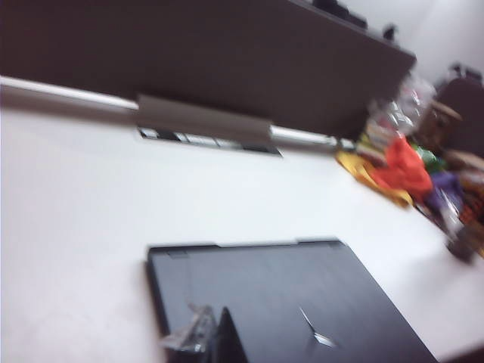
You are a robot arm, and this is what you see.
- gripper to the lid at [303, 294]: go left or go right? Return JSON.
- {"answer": "right"}
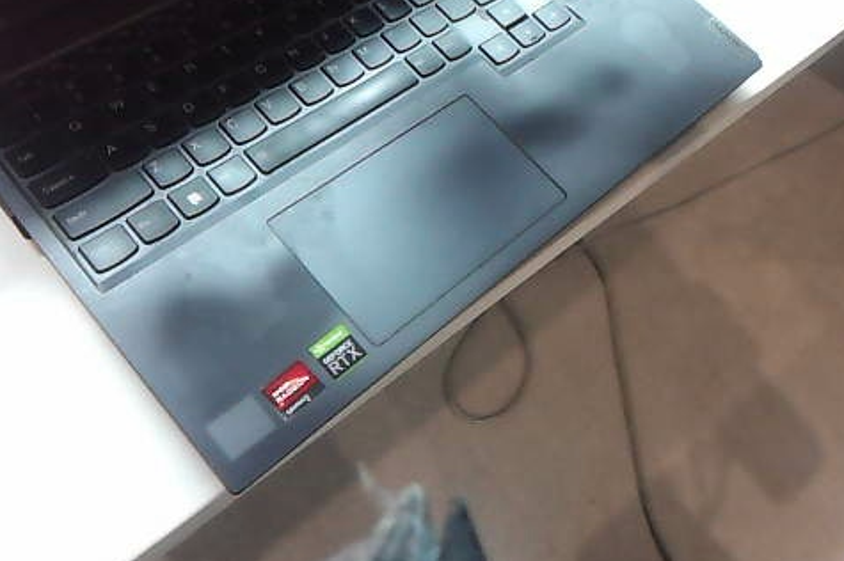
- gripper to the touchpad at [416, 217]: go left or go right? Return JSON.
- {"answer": "left"}
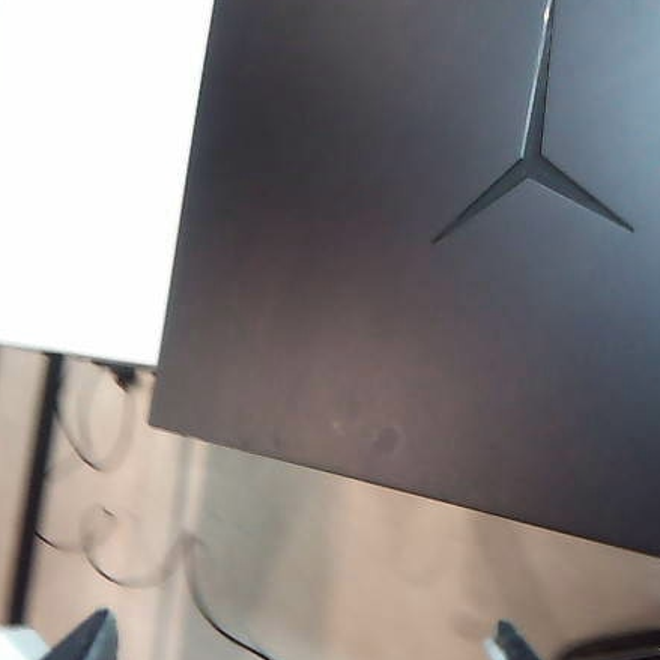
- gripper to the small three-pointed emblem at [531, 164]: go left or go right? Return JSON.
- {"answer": "right"}
